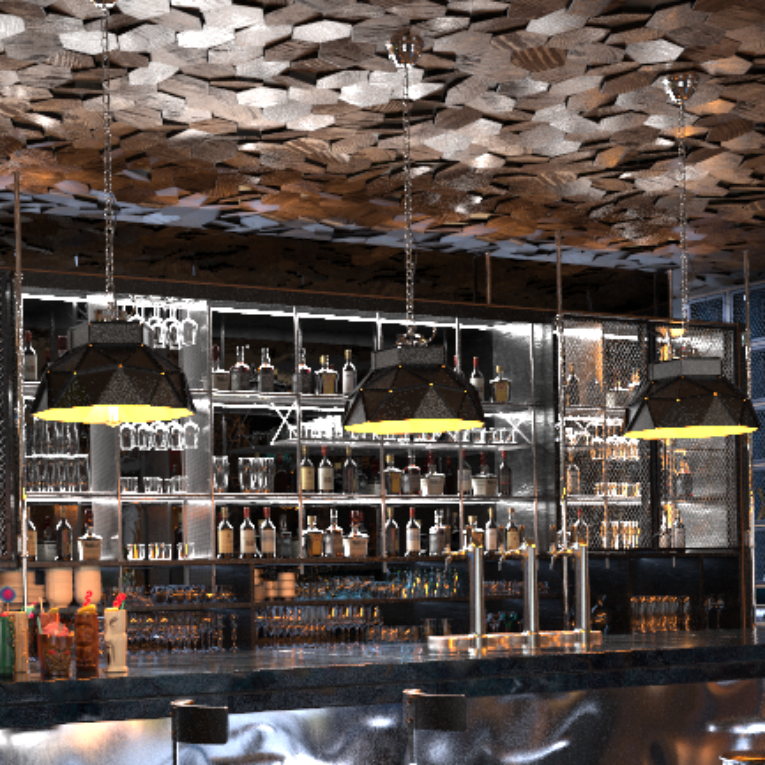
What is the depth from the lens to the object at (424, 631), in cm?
938.4
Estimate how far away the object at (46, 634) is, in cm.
544.0
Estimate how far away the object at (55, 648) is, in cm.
517.4
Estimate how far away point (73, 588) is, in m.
8.218
